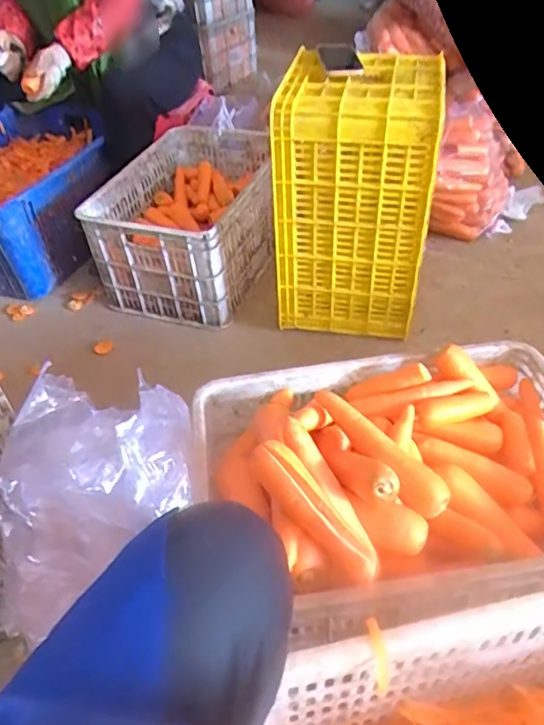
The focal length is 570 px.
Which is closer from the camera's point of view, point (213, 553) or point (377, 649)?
point (213, 553)

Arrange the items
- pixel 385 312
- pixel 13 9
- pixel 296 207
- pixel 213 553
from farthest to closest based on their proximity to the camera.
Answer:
pixel 13 9
pixel 385 312
pixel 296 207
pixel 213 553

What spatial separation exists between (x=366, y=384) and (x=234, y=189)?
902 millimetres

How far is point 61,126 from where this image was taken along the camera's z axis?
1633 mm

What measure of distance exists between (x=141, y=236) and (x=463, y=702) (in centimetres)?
103.7

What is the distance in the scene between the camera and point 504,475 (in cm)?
76.2

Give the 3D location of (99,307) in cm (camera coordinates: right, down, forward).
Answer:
(-43.2, -13.7, 142.1)

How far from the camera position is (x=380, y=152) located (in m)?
1.032

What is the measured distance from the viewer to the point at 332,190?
109.8cm

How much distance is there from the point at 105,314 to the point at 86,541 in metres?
0.763

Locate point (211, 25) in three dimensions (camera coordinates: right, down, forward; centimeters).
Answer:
(-24.6, -136.0, 229.3)

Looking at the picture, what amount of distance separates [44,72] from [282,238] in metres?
0.752

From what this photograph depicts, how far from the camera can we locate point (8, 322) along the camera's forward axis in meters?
1.434

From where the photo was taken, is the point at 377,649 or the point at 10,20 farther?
the point at 10,20

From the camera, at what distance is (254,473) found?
641mm

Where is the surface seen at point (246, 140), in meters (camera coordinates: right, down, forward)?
(-0.070, -0.622, 1.592)

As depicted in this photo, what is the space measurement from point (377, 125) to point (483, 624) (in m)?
0.820

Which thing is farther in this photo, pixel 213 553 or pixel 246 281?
pixel 246 281

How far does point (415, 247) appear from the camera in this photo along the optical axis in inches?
45.26

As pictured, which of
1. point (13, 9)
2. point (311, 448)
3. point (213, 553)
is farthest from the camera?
point (13, 9)

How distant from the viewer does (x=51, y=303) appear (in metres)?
1.473

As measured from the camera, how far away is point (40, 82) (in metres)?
1.382

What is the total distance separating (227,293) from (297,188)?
0.330 m
